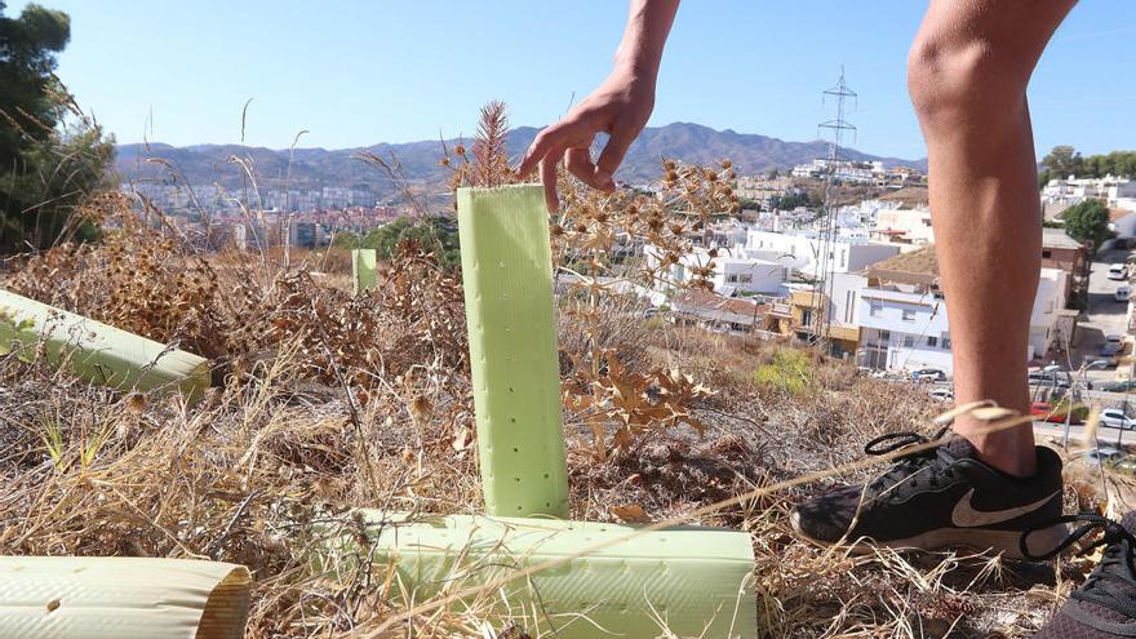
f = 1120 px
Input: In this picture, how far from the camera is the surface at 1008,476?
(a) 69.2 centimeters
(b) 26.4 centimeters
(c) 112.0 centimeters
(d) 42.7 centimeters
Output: c
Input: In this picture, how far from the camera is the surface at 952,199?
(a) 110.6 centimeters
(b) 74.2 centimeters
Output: a
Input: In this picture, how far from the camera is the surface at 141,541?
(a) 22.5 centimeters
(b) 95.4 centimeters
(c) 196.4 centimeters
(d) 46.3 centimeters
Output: b
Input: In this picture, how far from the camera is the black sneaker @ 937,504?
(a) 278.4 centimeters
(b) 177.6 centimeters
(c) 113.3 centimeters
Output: c
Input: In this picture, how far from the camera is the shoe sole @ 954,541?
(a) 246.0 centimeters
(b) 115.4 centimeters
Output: b
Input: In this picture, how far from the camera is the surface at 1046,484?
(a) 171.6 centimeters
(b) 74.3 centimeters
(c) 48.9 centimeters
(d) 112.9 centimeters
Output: d
